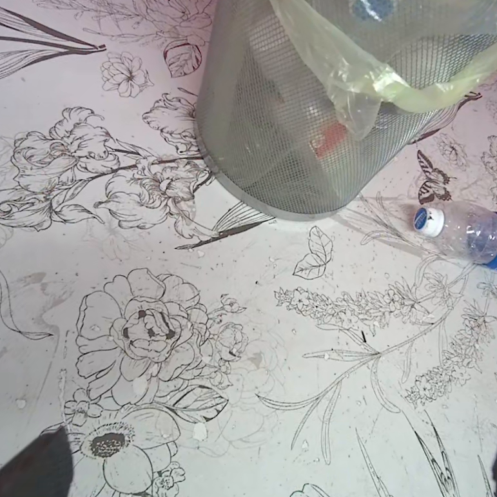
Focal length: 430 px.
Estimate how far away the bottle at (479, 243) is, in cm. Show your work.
Physical size ≈ 6.3 cm
Endpoints: (474, 262), (489, 210)
Size in the image = √((489 - 474)² + (262 - 210)²) = 54 px
Distance from the camera = focal length × physical size / size in the image = 430 × 6.3 / 54 = 50.2 cm
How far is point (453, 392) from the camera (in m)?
0.438
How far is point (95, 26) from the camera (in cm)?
51.1
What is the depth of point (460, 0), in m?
0.240
